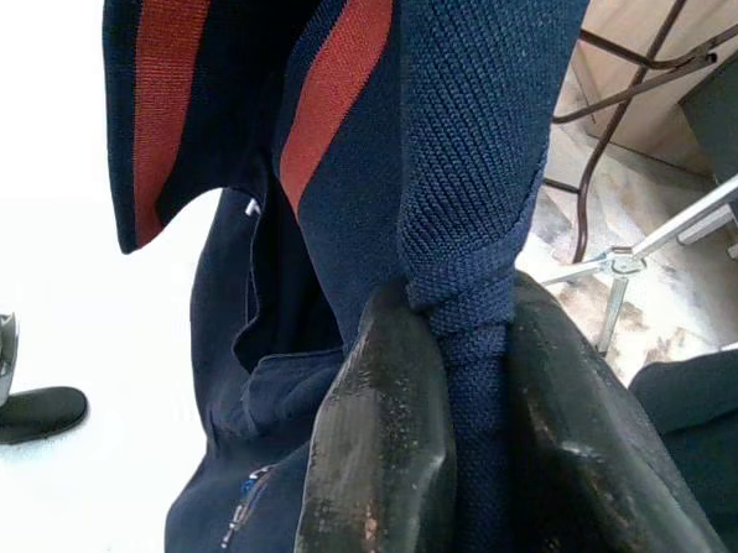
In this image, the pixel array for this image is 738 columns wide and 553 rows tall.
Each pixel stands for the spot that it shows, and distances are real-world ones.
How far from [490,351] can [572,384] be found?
0.039 feet

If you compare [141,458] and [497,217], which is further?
[141,458]

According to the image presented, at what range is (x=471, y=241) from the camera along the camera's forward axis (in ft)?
0.227

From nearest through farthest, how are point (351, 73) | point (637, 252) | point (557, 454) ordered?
point (557, 454)
point (351, 73)
point (637, 252)

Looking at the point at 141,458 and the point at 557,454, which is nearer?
the point at 557,454

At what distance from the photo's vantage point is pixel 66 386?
69.9 cm

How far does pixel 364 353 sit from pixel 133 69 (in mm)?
105

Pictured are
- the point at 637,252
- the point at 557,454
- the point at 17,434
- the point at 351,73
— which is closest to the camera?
the point at 557,454

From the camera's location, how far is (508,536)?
6.4cm

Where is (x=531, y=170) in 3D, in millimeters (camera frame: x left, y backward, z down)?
(-23, -70, -15)

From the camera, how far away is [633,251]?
3.211 ft

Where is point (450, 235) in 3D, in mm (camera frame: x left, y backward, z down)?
(-11, -70, -6)

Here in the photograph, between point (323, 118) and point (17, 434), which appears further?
point (17, 434)

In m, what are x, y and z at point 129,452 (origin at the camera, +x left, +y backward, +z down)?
(0.331, -0.691, 0.243)

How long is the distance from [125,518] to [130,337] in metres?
0.255

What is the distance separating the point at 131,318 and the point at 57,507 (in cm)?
27.1

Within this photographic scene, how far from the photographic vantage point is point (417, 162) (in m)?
0.069

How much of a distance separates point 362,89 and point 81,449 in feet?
2.412

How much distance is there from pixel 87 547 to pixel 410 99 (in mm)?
756

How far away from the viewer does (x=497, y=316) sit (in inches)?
2.74

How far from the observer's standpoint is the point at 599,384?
6.1 centimetres

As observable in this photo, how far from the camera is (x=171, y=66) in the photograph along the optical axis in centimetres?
13.0

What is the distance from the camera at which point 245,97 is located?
159mm
